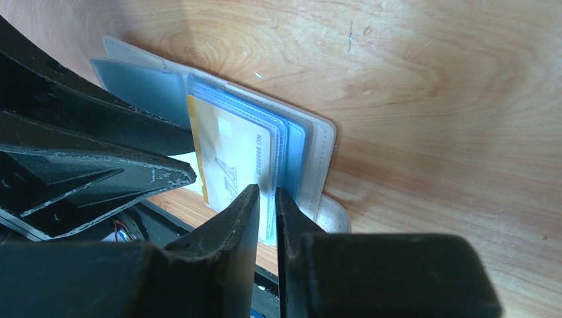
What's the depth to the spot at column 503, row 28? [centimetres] Maybe 7.1 cm.
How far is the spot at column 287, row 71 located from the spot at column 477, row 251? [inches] 4.0 in or so.
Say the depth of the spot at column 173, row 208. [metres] Maybe 0.280 m.
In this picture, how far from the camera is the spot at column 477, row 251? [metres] The spot at column 477, row 251 sits about 0.107 m away.
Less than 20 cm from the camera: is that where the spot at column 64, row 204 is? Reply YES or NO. YES
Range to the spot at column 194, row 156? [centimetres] Looks like 18.5 cm.
